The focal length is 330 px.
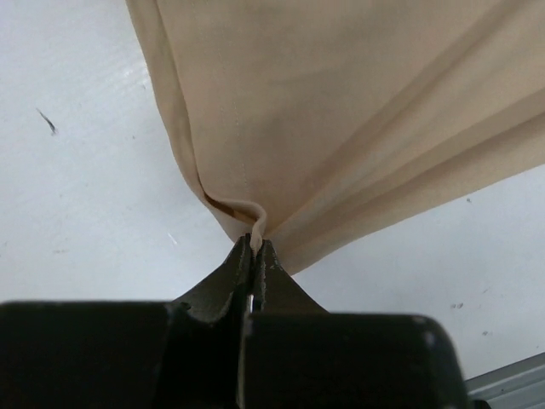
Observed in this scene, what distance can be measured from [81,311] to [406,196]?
0.179 meters

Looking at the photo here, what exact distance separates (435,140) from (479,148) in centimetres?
2.8

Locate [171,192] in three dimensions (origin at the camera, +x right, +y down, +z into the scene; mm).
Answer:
(-57, -8, 190)

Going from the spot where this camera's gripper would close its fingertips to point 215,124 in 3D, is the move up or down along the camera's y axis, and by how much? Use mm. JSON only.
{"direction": "up", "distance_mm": 59}

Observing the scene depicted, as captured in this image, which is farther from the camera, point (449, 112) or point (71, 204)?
point (71, 204)

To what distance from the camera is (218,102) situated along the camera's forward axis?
0.163 metres

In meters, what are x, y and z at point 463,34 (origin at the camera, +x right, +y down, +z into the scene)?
(0.090, -0.080, 0.154)

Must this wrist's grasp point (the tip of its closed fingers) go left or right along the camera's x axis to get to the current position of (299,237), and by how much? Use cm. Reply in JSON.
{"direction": "right", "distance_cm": 2.1}

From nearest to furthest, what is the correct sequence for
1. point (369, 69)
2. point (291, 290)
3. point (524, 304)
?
point (291, 290)
point (369, 69)
point (524, 304)

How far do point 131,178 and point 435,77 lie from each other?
6.54 inches

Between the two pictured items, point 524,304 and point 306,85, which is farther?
point 524,304

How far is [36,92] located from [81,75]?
0.025 metres

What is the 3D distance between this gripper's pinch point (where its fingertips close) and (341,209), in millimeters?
56

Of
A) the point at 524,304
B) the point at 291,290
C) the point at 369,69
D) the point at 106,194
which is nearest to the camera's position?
the point at 291,290

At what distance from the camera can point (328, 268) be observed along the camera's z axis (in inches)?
8.62

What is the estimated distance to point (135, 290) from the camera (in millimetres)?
216

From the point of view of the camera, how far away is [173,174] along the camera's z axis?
18.6cm

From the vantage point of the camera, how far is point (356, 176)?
17.3cm

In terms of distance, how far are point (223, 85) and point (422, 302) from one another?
0.650ft

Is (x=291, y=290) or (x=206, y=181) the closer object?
(x=291, y=290)

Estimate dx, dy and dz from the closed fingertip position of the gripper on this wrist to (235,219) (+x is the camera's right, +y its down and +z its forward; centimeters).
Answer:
(-1.3, -1.1, 2.6)

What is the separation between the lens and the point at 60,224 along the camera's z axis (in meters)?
0.194

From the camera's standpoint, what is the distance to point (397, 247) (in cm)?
21.6

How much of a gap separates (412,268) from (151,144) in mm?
182

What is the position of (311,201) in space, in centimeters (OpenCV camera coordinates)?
(2.1, -0.3, 17.5)

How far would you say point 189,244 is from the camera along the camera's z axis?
0.205 m

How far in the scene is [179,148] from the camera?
0.173m
